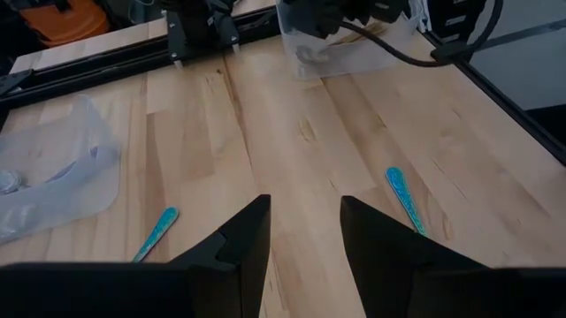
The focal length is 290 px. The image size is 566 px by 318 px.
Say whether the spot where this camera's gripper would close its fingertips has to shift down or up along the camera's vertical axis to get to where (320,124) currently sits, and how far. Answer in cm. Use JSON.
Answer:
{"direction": "up", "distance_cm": 7.1}

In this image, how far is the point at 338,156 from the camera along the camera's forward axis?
360mm

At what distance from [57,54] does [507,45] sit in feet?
6.974

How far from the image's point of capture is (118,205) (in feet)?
1.176

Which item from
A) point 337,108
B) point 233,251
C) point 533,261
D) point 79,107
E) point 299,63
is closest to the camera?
point 233,251

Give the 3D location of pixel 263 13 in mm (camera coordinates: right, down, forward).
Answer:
(-42, -286, 550)

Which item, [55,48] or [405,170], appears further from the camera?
[55,48]

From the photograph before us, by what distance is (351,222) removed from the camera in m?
0.093

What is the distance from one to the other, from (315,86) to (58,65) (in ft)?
1.606

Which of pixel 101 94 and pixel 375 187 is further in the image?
pixel 101 94

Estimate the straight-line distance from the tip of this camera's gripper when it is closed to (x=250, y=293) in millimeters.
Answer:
46

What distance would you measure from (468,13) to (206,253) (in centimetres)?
74.6

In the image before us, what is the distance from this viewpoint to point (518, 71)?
59.93 inches

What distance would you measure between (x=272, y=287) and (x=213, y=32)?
1.434 feet

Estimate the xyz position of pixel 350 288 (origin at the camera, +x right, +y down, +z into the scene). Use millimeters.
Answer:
(63, 121, 272)

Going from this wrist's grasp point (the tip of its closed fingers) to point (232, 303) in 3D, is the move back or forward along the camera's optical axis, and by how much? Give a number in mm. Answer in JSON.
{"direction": "back", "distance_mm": 57}

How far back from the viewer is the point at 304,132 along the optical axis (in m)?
0.389

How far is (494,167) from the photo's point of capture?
326 millimetres

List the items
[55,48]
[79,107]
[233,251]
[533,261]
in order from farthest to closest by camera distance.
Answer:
[55,48]
[79,107]
[533,261]
[233,251]

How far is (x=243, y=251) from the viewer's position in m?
0.064

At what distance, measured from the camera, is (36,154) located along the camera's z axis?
42.8 centimetres

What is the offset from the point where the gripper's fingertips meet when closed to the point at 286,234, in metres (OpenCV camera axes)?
(-0.008, 0.060, 0.200)

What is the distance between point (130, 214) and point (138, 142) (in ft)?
0.388

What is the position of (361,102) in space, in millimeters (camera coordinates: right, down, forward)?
(110, -85, 410)

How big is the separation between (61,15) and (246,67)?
2.215 m

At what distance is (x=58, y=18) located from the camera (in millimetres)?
1938

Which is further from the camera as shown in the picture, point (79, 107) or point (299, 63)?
point (79, 107)
